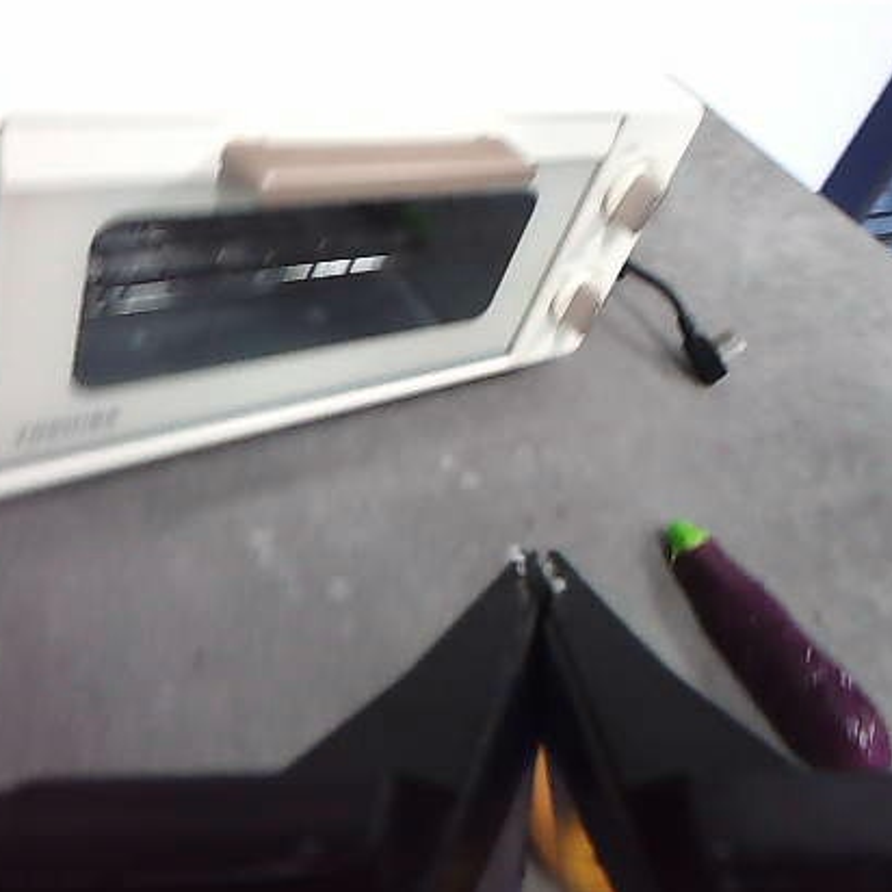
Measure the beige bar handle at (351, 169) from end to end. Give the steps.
Actual size ≈ 13.1 cm
Opposite edges: (221, 172), (533, 167)
Size in the image = √((533 − 221)² + (172 − 167)²) = 312 px
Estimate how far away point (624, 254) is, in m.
0.58
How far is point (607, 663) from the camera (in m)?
0.10
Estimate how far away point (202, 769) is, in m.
0.38
